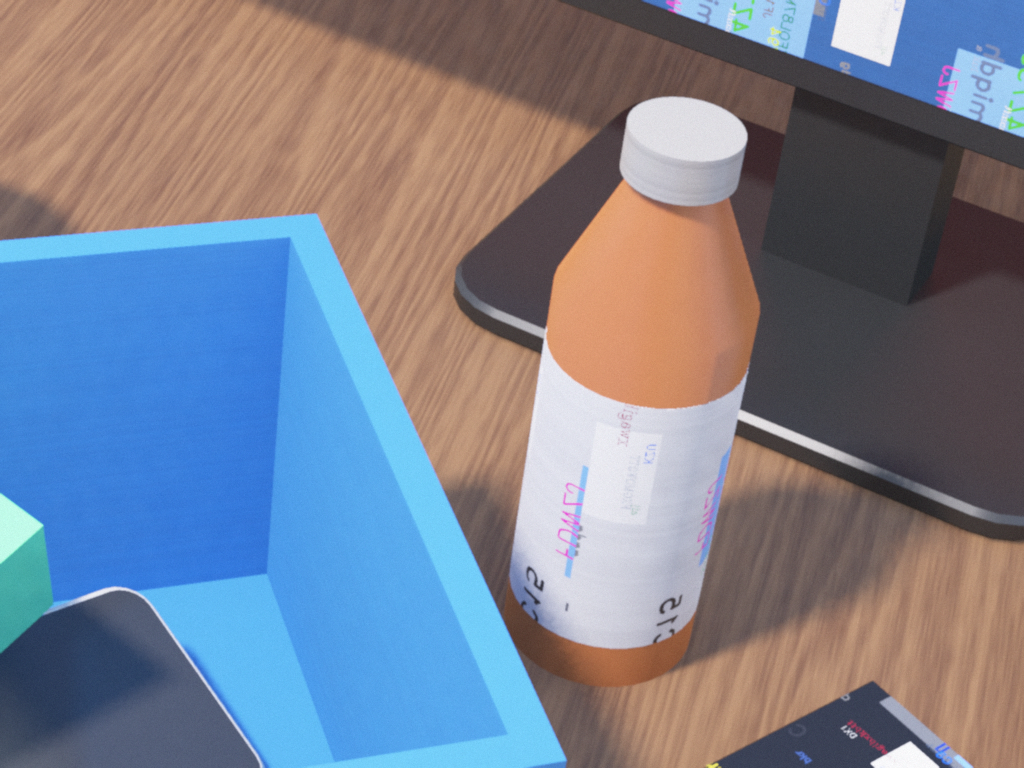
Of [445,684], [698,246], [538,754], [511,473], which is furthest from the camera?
[511,473]

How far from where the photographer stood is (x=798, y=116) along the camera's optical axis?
32.14 inches

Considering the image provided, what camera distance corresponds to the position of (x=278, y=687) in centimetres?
66.4

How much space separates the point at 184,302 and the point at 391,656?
116 millimetres

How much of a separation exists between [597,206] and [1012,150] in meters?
0.156

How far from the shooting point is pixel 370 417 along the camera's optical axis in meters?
0.574

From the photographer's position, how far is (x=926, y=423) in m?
0.781

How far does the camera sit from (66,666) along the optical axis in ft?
2.037

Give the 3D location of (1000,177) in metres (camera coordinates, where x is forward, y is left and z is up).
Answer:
(0.928, -0.186, 0.079)

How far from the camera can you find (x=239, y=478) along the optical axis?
2.213ft

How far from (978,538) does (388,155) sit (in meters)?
0.268

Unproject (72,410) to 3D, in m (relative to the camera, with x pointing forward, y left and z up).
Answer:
(0.642, 0.116, -0.007)

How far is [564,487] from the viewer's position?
64.8cm

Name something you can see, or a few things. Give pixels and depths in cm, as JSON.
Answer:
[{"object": "bottle", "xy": [636, 407], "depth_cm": 62.3}]

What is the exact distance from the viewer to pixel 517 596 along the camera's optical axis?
0.685 m

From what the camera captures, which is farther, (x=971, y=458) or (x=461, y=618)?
(x=971, y=458)

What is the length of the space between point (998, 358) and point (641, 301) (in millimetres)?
242

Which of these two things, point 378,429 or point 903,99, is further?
point 903,99
